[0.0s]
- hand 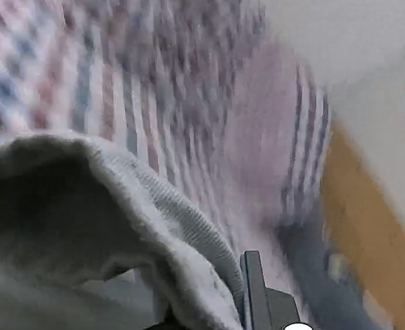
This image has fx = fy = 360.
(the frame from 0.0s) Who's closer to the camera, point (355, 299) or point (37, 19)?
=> Point (37, 19)
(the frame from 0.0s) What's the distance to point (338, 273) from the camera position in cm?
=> ~100.1 cm
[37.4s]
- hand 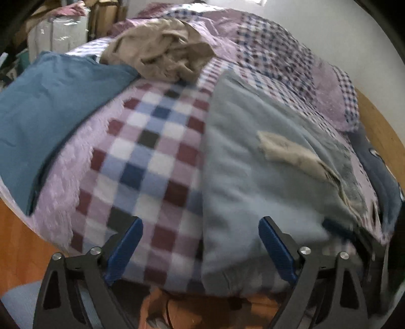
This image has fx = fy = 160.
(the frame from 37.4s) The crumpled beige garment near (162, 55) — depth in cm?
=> ~20.9 cm
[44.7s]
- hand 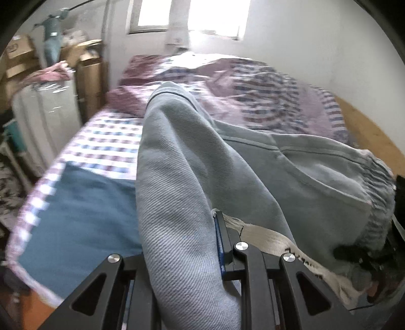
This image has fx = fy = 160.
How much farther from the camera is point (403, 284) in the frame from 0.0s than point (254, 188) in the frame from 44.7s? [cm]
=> 92.8 cm
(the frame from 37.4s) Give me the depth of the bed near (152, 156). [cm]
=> ~16.3 cm
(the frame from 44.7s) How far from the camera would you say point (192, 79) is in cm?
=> ~72.0 cm
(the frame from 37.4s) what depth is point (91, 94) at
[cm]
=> ~16.6 cm
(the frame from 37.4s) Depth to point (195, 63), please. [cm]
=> ~22.0 cm
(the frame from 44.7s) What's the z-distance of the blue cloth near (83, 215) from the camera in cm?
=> ~20.8 cm
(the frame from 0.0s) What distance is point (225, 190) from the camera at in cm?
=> ~85.2 cm
